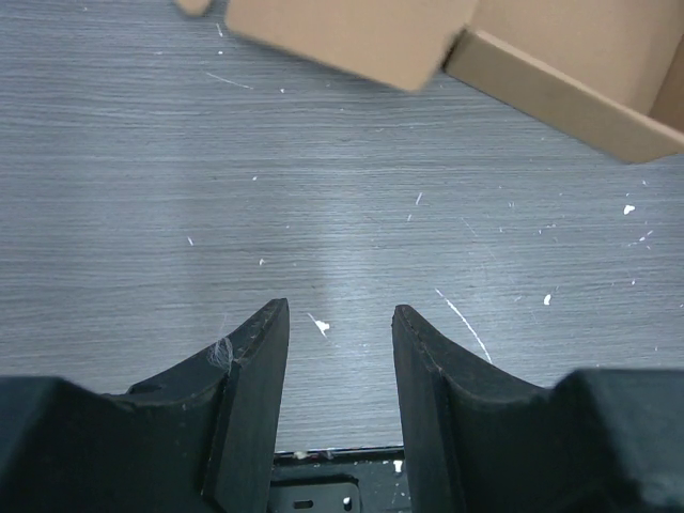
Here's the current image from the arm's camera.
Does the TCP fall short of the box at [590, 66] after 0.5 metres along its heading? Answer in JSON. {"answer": false}
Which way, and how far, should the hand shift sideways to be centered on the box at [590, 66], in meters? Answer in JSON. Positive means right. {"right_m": 0.213}
